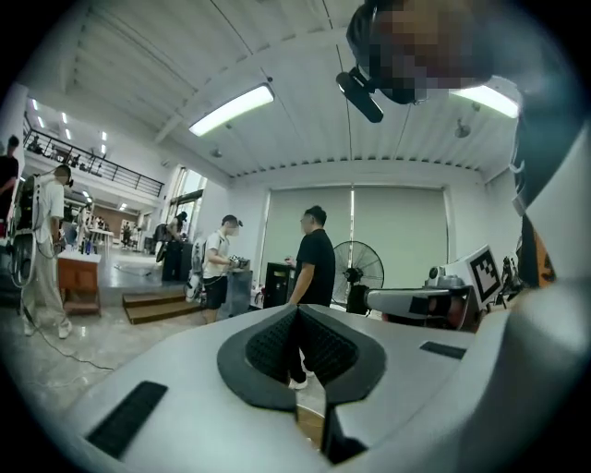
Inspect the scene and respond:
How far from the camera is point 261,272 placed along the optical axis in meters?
2.67

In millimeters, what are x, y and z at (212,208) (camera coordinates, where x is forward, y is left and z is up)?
(3260, 2159, 704)

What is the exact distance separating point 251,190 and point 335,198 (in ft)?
5.86

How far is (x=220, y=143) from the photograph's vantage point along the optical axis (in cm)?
193.4

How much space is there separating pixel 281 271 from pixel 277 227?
42.91 inches

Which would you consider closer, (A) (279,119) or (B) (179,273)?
(A) (279,119)

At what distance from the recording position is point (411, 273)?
72.50 inches

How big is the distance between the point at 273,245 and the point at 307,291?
1.76 meters

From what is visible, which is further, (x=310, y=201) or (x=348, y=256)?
(x=310, y=201)

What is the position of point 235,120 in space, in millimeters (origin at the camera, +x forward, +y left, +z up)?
(1480, 829, 1577)

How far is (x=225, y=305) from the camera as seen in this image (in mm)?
2091

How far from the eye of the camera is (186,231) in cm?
381.5

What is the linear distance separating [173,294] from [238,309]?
1.22 metres

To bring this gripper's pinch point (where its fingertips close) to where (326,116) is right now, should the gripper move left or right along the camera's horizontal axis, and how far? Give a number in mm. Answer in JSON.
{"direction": "right", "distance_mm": 380}

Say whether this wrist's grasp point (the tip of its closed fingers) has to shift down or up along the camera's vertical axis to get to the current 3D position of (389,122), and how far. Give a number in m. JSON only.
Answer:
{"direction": "up", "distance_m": 1.483}

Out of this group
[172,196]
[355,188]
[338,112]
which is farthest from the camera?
[172,196]

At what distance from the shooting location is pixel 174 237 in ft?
7.65

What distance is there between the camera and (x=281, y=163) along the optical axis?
2.54 m

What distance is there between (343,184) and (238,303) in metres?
2.84

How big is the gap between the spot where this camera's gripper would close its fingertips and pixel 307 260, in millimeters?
921

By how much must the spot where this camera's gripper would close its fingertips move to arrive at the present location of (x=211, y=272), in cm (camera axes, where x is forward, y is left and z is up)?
(119.5, 90.3, -33.9)

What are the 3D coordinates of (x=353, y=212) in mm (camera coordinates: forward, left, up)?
(2325, -1026, 413)

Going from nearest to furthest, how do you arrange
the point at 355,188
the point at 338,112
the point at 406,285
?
the point at 338,112
the point at 406,285
the point at 355,188

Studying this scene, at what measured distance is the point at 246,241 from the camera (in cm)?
274.1

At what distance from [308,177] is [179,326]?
10.371 feet

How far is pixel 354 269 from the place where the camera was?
1.51m
